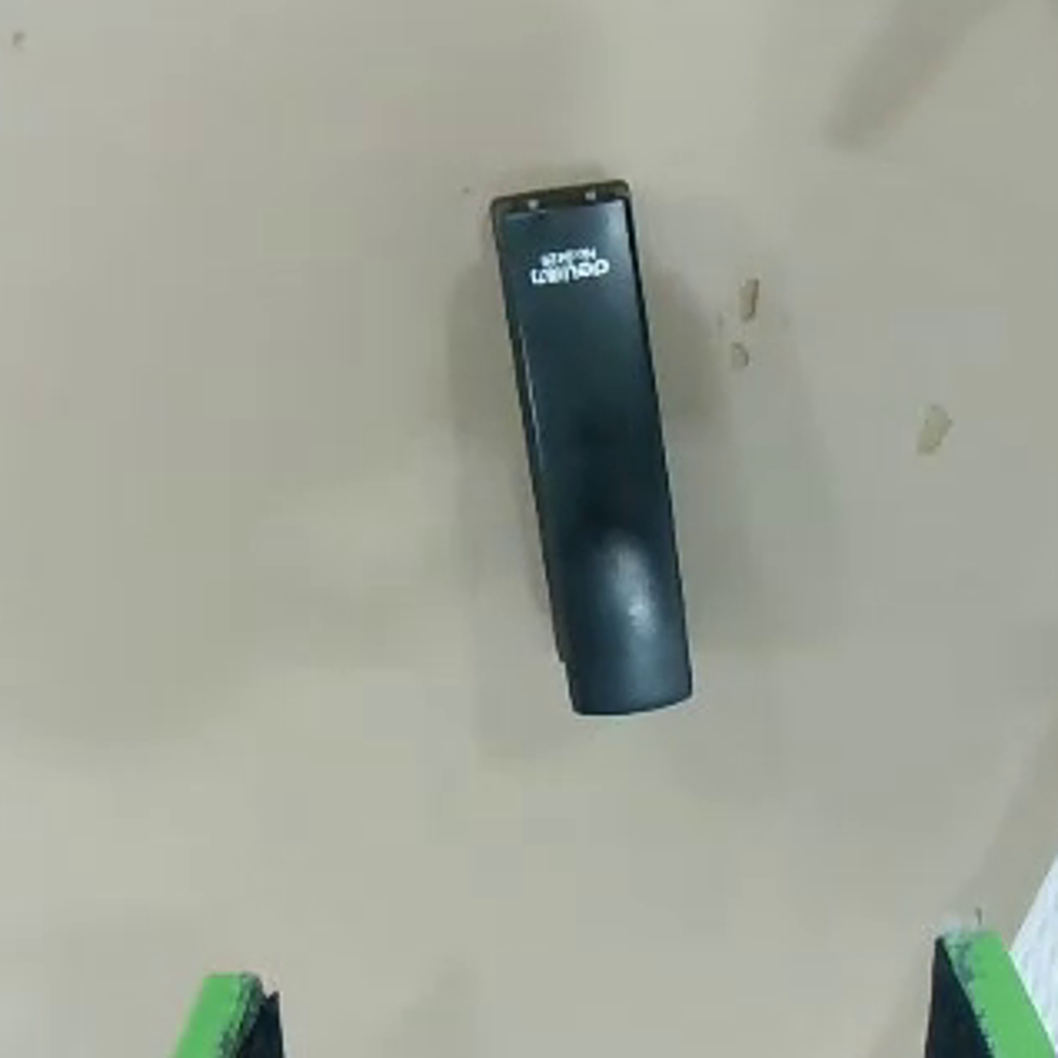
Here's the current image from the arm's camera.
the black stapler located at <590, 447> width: 28mm.
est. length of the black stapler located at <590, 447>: 117mm.
